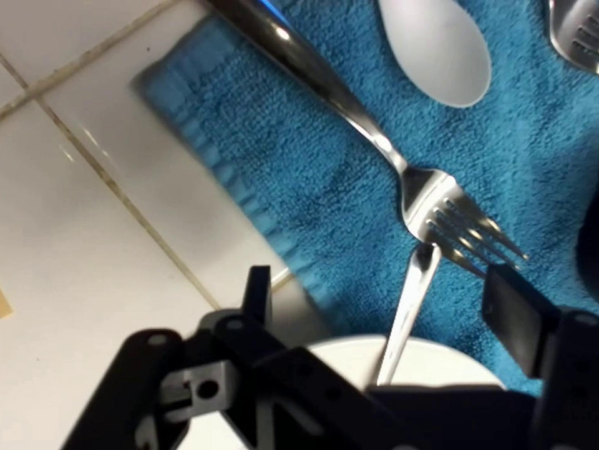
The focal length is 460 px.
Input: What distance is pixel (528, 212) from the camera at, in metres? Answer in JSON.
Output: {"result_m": 0.221}
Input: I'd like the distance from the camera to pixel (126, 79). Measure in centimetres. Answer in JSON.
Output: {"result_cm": 16.0}
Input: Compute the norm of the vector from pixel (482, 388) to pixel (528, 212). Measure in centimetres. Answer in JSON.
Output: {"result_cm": 14.9}
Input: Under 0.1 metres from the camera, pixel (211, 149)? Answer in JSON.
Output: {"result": false}
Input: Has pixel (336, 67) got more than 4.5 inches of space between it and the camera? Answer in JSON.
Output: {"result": true}
